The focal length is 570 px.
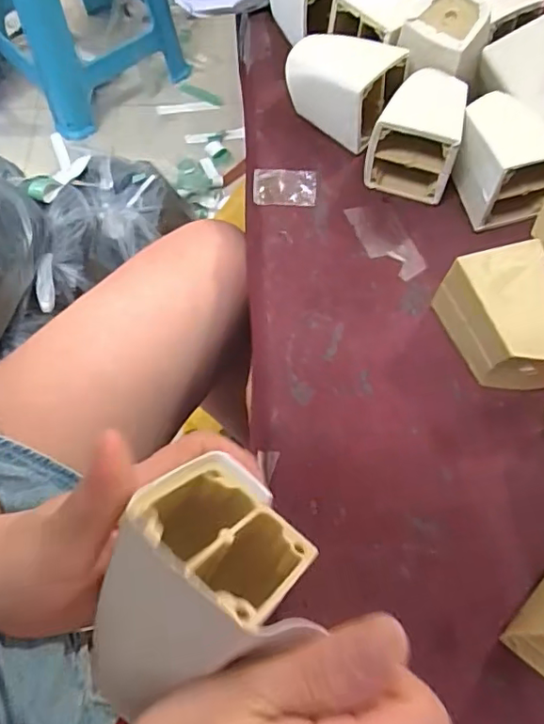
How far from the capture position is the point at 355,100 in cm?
39.4

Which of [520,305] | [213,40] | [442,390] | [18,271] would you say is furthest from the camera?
[213,40]

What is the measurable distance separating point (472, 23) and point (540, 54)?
0.05 meters

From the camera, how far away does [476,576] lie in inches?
11.89

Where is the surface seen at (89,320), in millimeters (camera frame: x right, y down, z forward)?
(-137, -31, 426)

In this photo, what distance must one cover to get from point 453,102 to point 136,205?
777 millimetres

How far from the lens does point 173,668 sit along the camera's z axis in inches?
7.62

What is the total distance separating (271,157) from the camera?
0.43m

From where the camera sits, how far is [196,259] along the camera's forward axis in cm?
43.9

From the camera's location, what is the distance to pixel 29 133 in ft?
4.48

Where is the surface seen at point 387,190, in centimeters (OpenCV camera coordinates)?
(8.4, -12.5, 41.5)

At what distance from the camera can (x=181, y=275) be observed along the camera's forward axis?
1.418ft

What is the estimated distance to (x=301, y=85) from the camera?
0.42 metres

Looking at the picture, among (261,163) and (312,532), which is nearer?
(312,532)

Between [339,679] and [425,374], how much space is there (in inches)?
8.42

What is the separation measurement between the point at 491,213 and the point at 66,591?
0.35 m

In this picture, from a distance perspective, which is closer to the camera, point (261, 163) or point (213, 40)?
point (261, 163)

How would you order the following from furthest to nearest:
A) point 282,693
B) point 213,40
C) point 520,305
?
point 213,40
point 520,305
point 282,693

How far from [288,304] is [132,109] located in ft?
4.11

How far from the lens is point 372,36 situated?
16.39 inches

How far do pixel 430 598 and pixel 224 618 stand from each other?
0.16 m

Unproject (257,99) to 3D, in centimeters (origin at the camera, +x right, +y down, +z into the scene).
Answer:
(-1.2, -21.2, 45.6)

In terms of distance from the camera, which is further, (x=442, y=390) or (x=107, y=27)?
(x=107, y=27)
